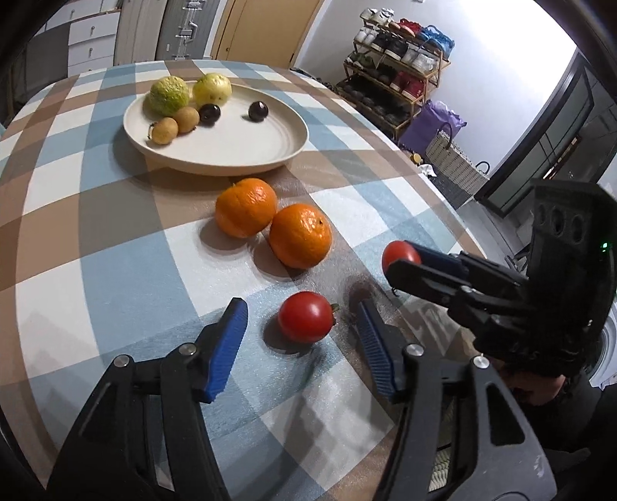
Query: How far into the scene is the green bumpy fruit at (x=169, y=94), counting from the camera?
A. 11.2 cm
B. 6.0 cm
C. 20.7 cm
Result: C.
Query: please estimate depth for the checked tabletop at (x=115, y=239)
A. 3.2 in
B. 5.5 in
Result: B.
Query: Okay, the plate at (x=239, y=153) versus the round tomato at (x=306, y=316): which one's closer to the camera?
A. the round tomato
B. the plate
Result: A.
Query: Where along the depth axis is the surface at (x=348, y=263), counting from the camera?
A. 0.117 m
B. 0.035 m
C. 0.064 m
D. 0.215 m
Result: D.
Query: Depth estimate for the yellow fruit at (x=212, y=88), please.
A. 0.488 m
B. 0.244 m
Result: B.
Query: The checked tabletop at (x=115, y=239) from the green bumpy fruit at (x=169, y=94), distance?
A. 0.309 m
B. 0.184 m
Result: B.
